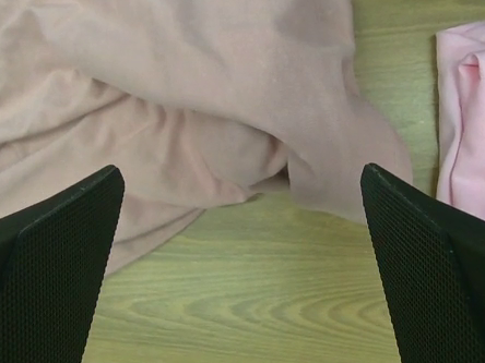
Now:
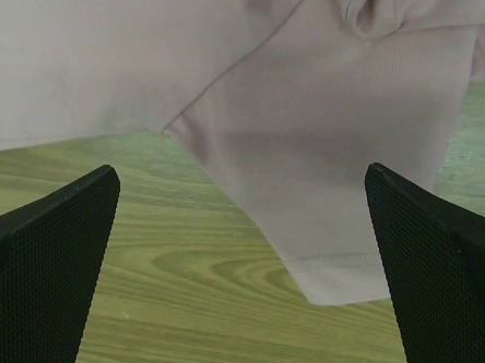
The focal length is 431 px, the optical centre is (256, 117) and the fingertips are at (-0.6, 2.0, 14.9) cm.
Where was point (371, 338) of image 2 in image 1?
[354, 358]
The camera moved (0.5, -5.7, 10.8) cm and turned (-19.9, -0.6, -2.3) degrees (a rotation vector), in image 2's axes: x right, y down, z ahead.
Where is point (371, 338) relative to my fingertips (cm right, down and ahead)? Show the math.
Match in image 1: (354, 358)
Lens distortion: small
With the camera's turn undone = (354, 358) rotated by (19.9, 0.6, 2.3) degrees = (341, 191)
Shift in y = 191 - 338 = -147 px
Pixels from centre = 191 - 117 = 74 px
Depth = (focal length * move down - pixels from centre * move ahead) / shift = (431 * (-5.7) - 74 * 10.8) / (-147) = (-2456.7 - 799.2) / (-147) = -3255.9 / (-147) = 22.1 cm
Right of the camera = (x - centre x) * depth / focal length = (371 - 256) * 22.1 / 431 = 5.9 cm
Down from the camera = (y - centre y) * depth / focal length = (338 - 117) * 22.1 / 431 = 11.3 cm
From the fingertips = (right, down, depth) - fingertips = (5.9, 11.3, 22.1) - (-0.6, 2.0, 14.9) = (6.5, 9.3, 7.2) cm
Between the fingers? no
